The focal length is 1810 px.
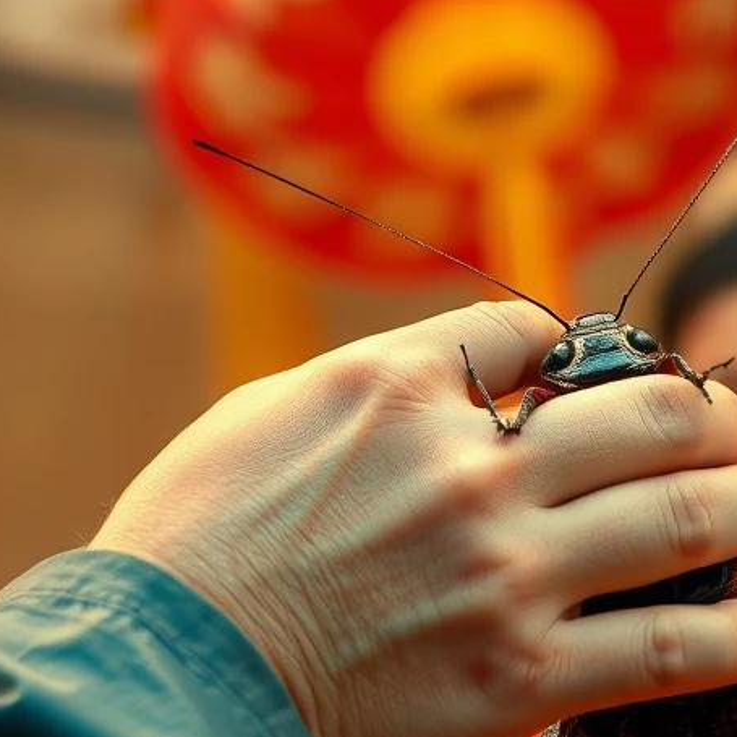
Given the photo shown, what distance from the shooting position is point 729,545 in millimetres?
553

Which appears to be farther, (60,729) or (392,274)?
(392,274)

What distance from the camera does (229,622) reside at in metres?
0.51

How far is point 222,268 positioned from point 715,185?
61.0 inches

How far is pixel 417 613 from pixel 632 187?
1654 mm

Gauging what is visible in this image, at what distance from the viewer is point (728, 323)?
155cm

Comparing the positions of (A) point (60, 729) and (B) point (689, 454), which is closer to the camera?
(A) point (60, 729)

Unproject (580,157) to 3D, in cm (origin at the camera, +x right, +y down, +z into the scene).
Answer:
(24, -24, 208)

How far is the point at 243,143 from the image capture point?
1.95 metres

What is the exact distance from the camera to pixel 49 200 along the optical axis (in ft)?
16.3

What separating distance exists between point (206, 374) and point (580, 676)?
4.18 metres

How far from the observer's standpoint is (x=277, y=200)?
6.96 feet

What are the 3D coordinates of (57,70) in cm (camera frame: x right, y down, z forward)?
(-80, -77, 479)

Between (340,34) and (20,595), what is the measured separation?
1.40 meters

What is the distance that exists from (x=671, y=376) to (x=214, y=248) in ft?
9.86

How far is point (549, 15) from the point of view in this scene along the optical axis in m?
1.86

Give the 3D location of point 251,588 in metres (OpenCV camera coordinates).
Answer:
(-0.04, 0.07, 0.54)

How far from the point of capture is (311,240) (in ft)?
7.13

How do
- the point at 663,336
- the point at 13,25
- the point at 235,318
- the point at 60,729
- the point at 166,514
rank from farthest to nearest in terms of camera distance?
the point at 13,25
the point at 235,318
the point at 663,336
the point at 166,514
the point at 60,729

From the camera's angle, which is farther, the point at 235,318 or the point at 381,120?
the point at 235,318

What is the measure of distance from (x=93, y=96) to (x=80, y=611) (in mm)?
4446

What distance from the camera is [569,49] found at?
1.88 meters

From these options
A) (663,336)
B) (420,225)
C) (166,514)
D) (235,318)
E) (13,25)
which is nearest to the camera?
(166,514)
